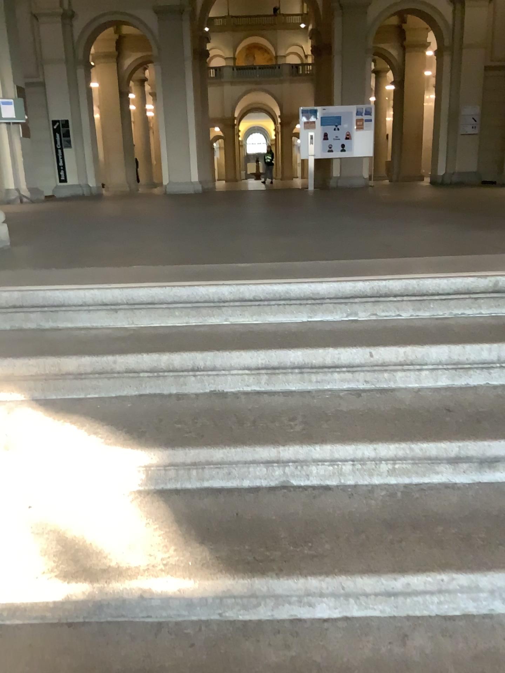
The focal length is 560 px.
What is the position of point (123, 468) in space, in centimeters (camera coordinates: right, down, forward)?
(-34, 37, 150)

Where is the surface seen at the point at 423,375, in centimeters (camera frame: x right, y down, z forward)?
(52, 14, 170)

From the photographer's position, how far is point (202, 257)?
98.6 inches

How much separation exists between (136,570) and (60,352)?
30.7 inches

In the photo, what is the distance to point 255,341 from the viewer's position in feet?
5.81

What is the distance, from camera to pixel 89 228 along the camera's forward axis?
3.77m

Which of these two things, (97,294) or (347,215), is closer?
(97,294)

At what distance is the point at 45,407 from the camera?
1630 millimetres

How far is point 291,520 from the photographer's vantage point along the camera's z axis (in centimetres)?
135

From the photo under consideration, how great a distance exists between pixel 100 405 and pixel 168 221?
2.60 meters

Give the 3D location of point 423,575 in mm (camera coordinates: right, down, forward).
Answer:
(366, 525, 1195)

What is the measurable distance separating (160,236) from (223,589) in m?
2.42

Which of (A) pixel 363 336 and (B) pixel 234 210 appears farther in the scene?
(B) pixel 234 210

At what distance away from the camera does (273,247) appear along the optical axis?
2760 mm

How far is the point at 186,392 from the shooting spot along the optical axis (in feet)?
5.63

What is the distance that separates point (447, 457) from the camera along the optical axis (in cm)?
143

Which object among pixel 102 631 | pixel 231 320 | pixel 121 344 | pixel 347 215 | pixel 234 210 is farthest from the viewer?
pixel 234 210

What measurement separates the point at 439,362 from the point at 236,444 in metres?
0.69

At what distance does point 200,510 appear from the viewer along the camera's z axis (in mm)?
1391

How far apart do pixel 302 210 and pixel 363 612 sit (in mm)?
3585

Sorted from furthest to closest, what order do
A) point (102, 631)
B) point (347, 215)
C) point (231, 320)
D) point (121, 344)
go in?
point (347, 215), point (231, 320), point (121, 344), point (102, 631)

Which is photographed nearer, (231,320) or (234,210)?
(231,320)

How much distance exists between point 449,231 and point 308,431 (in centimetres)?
205
